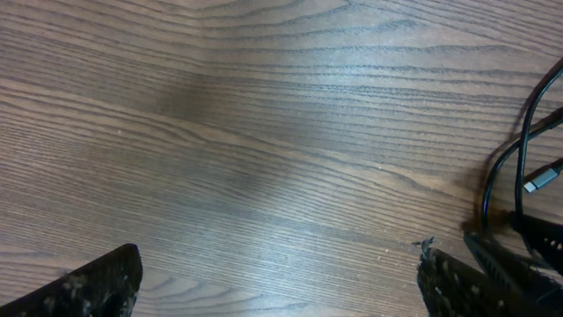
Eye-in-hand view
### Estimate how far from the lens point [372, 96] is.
244 millimetres

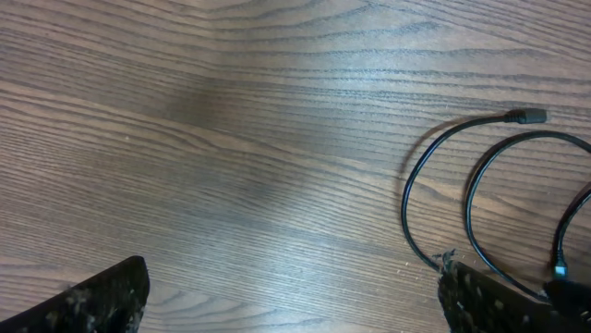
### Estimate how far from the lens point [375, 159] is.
257 millimetres

